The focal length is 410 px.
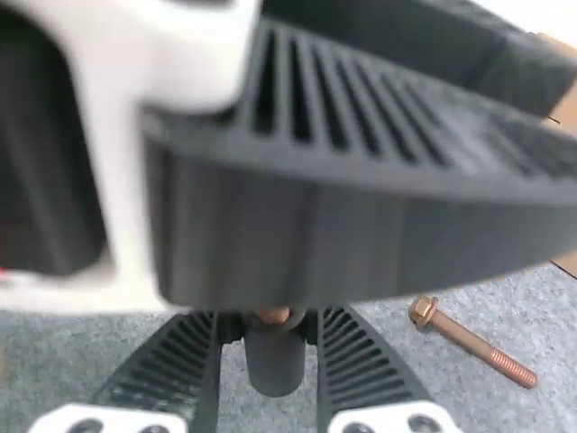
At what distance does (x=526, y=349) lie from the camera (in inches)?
9.55

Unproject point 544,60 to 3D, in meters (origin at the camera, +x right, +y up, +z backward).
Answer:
(0.040, 0.025, -0.066)

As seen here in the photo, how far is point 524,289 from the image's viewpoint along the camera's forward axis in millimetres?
271

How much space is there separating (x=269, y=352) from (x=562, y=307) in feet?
0.771

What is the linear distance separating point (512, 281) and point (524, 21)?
30.2 centimetres

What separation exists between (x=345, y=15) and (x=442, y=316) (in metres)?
0.204

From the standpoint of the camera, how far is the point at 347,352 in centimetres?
9.6

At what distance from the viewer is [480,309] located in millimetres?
255

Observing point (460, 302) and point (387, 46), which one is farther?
point (460, 302)

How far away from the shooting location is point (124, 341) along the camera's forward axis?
0.207m

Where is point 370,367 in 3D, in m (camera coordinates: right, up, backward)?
(0.016, -0.034, -0.091)

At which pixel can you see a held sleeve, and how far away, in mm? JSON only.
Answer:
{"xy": [270, 357], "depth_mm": 121}

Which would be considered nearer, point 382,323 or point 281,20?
point 281,20

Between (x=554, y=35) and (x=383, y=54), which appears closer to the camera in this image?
(x=383, y=54)

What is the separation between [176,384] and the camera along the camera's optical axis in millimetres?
84

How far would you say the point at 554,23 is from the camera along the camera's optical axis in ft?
1.324

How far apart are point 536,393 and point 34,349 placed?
0.265 meters

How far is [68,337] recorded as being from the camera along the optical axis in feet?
0.668
